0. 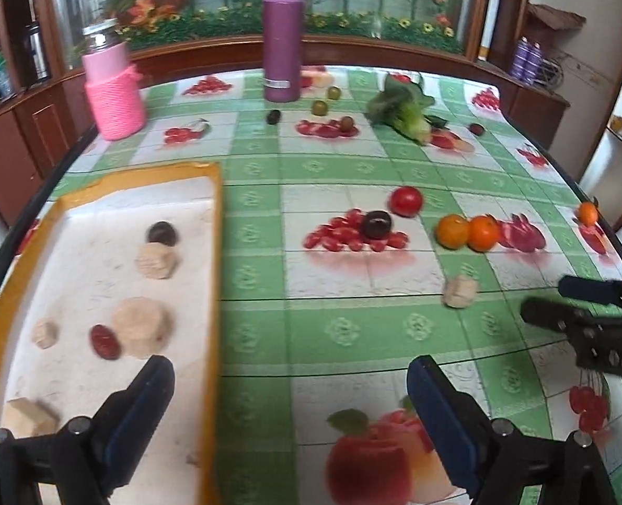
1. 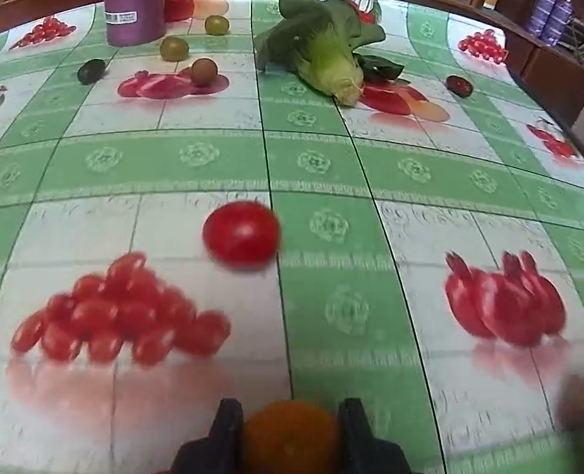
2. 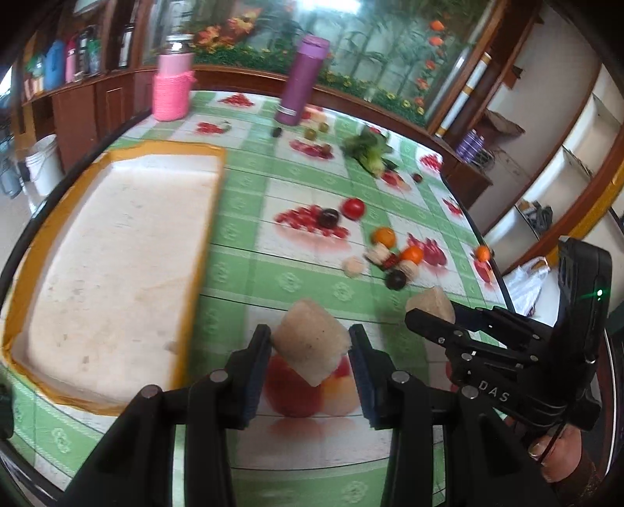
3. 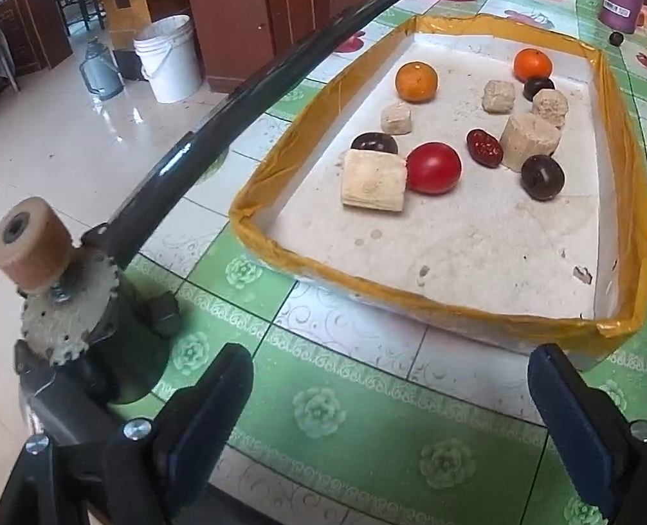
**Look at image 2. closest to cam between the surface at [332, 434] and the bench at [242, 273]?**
That's the surface at [332, 434].

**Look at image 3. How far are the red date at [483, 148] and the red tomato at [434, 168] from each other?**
~4.6 cm

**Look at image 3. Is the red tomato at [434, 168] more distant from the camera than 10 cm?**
yep

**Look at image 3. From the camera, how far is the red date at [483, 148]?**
The camera is 22.1 cm from the red date at [483, 148].

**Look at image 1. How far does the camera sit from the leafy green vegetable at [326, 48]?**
Looks like 27.0 cm.

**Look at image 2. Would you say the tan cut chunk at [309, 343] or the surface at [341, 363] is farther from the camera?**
I think the surface at [341, 363].

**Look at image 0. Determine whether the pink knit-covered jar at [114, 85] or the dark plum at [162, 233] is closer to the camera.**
The dark plum is nearer the lens.

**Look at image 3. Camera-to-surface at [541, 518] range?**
It's 11.7 cm away.

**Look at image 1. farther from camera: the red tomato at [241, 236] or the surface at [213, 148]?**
The more distant is the surface at [213, 148].

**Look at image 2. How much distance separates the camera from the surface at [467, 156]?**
It's 116.6 cm away.

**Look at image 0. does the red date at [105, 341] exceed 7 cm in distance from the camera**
yep

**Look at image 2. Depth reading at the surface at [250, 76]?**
Roughly 88.0 cm from the viewpoint.

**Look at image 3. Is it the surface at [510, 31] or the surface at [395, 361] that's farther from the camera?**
The surface at [510, 31] is farther.

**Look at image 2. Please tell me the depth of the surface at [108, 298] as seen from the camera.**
About 15.6 cm from the camera.

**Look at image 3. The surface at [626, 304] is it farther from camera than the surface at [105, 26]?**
nope

